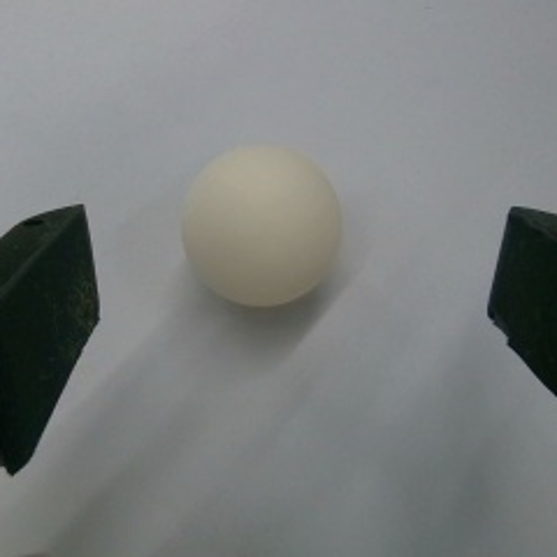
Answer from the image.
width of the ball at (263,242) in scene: 4 cm.
